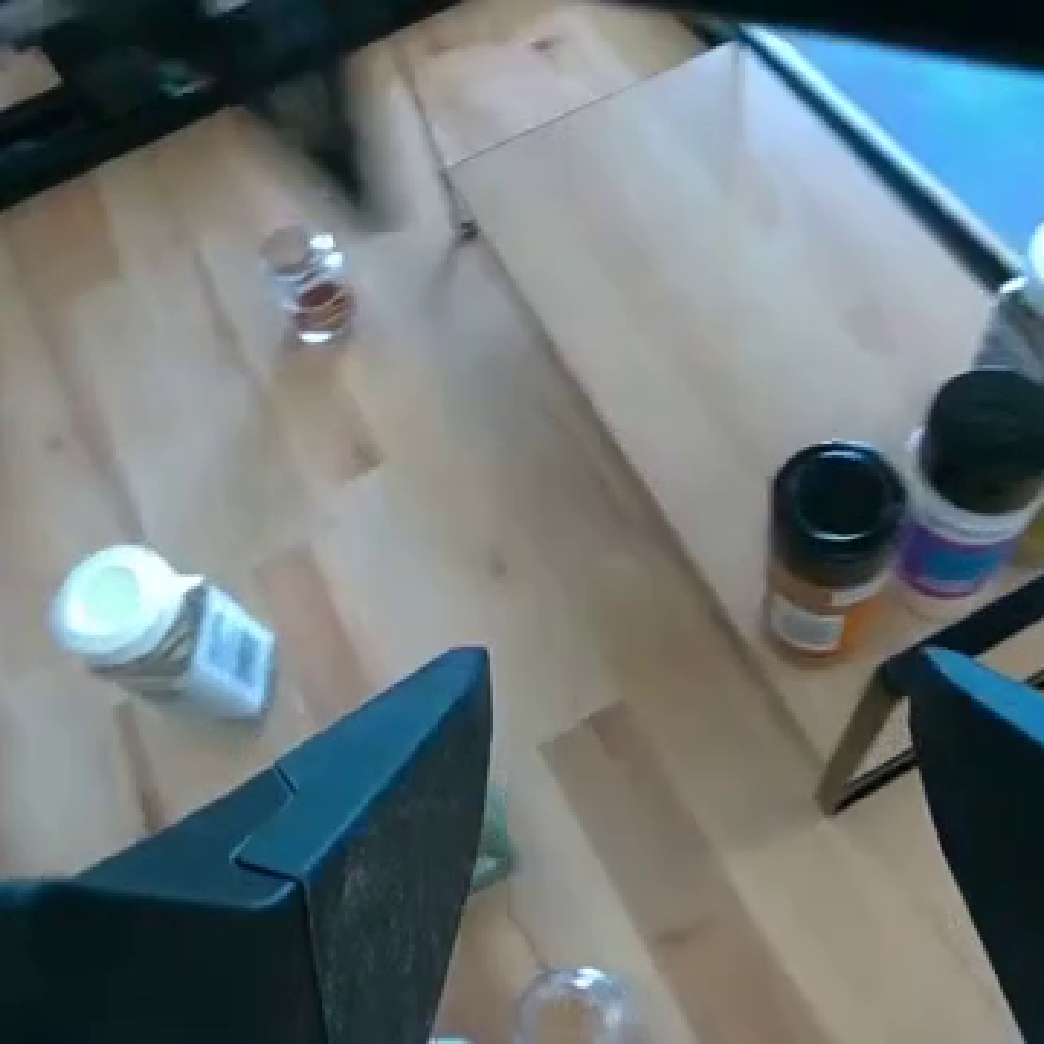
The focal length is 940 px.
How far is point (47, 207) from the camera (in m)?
0.64
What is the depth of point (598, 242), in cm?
50.7
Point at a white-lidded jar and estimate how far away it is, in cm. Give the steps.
Pixel: (146, 622)
Endpoints: (138, 695), (201, 577)
Apparent size = sqrt((201 - 138)^2 + (695 - 577)^2) = 134 px
Real size: about 5.4 cm
Distance = focal length * real size / apparent size = 940 * 5.4 / 134 = 37.9 cm
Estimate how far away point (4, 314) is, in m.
0.59
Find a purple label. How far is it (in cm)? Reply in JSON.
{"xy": [943, 566], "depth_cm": 34.7}
